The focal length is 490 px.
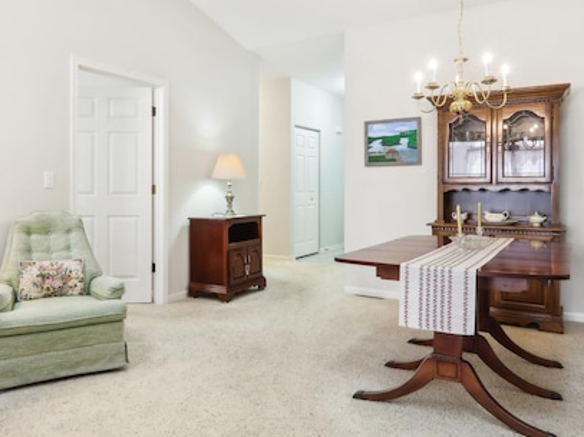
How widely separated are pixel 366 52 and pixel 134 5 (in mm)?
2136

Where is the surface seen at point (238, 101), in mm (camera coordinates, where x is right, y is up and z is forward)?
(-585, 1286, 5236)

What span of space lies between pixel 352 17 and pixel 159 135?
2077mm

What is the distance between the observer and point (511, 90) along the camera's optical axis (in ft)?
12.0

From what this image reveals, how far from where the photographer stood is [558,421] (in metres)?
2.23

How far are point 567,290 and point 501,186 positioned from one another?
966 millimetres

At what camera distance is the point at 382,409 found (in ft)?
7.64

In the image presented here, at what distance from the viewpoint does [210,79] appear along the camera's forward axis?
4.83m

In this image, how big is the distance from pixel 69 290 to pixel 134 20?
234 centimetres

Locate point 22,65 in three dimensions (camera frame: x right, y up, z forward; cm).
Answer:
(-179, 102, 311)

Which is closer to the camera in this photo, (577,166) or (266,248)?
(577,166)

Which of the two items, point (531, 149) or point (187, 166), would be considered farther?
point (187, 166)

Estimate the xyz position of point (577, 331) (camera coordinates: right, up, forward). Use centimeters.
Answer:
(205, -81, 363)

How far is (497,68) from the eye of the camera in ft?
13.3

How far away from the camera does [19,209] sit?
3172 mm

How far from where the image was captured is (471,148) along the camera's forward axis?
3.95 meters

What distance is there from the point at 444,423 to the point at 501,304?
70.6 inches

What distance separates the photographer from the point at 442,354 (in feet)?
7.54

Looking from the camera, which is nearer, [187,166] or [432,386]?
[432,386]

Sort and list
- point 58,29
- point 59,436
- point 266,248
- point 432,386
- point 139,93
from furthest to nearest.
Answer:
point 266,248, point 139,93, point 58,29, point 432,386, point 59,436

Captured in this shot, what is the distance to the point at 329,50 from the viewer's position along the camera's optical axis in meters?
5.34

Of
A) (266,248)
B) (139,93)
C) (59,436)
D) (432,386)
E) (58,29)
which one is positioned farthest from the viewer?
(266,248)

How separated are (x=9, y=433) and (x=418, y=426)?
5.78ft
